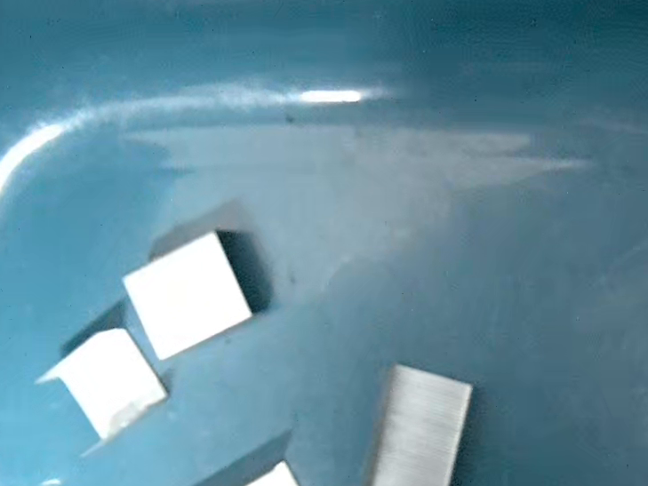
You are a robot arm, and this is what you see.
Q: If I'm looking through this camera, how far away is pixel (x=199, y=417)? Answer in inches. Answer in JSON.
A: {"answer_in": 4.0}
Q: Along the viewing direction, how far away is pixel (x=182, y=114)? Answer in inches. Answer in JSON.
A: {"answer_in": 4.0}
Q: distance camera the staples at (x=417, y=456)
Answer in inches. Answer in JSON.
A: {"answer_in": 3.5}
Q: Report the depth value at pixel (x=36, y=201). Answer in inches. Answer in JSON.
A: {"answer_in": 4.2}
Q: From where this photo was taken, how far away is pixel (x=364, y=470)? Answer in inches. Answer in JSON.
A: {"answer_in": 3.7}
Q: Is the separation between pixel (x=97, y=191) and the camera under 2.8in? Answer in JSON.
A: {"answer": false}
